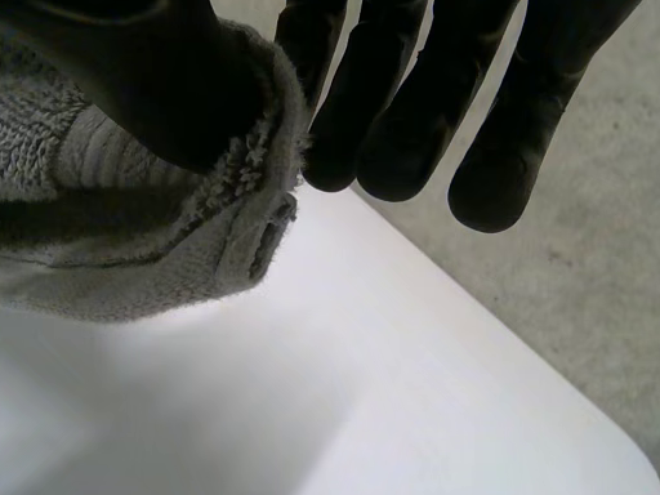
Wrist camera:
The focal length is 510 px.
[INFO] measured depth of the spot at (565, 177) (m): 0.598
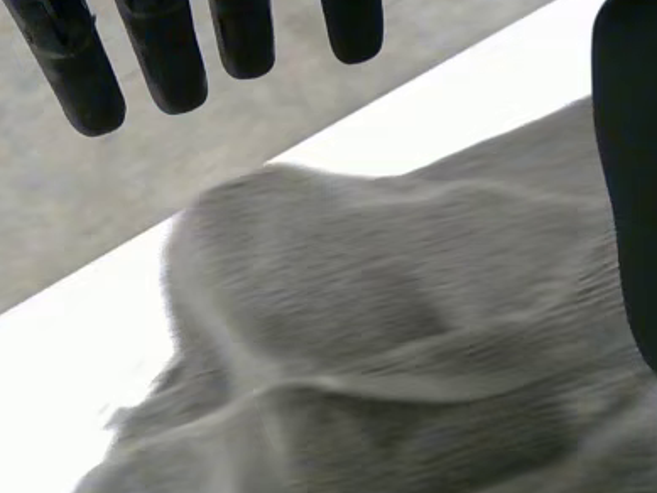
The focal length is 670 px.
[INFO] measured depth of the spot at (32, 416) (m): 0.471
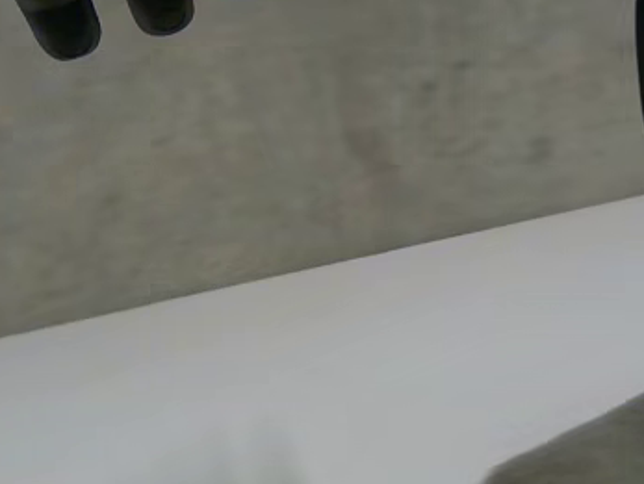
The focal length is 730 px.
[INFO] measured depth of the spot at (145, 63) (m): 0.640
